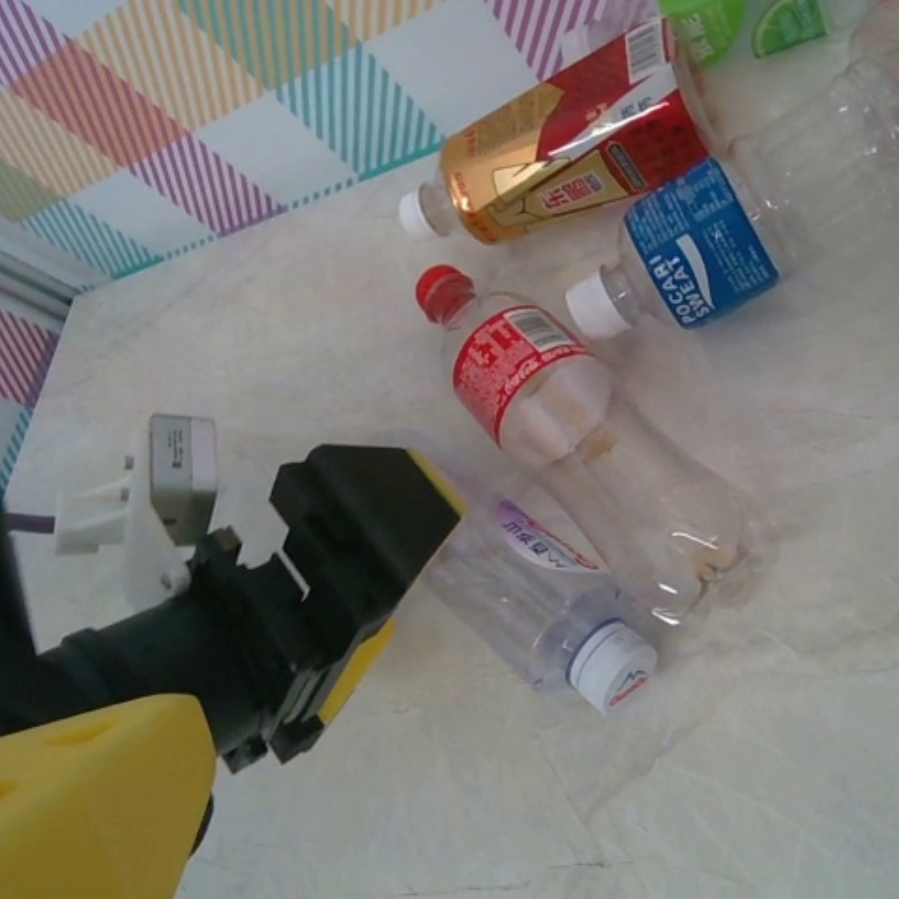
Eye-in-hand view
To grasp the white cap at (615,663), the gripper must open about three centimetres.
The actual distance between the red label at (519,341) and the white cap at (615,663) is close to fifteen centimetres.
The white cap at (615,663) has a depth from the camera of twenty-eight centimetres.
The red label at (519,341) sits thirty-three centimetres from the camera.
